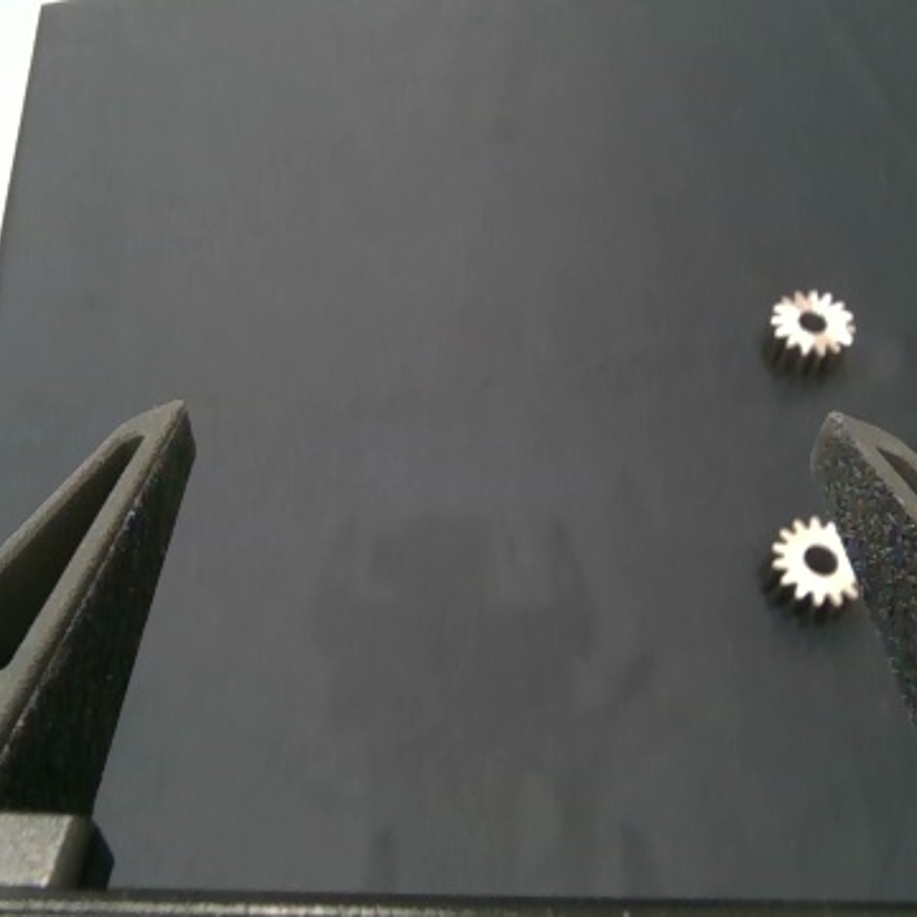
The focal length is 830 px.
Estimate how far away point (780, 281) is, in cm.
47.9
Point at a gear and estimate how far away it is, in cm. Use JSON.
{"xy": [811, 319], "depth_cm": 43.9}
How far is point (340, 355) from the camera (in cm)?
47.5
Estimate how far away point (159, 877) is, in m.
0.349
